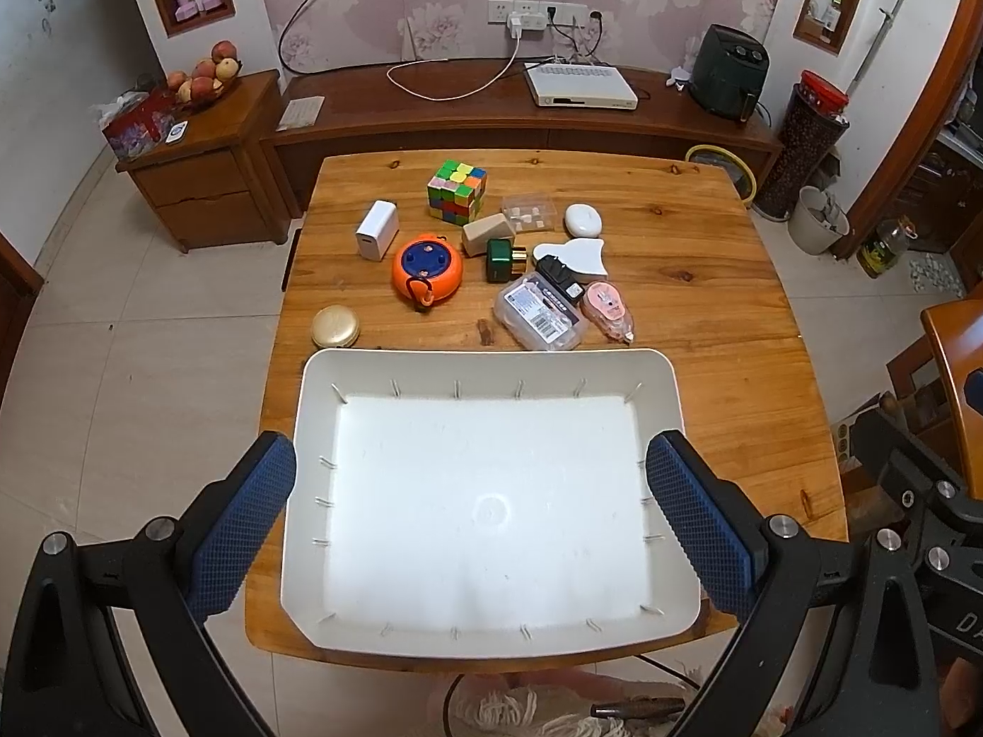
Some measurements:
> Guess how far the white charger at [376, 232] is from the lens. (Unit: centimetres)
Close to 51.5 centimetres.
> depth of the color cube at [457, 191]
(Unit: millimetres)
The color cube at [457, 191] sits about 532 millimetres away.
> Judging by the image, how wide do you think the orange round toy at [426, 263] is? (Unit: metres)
Roughly 0.084 metres.
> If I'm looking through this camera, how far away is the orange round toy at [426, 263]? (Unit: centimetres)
49.5 centimetres or so.
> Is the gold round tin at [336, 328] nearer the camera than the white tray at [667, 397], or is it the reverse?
Going with the white tray.
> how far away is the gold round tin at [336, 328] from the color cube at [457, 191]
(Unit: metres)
I'd say 0.225 metres.
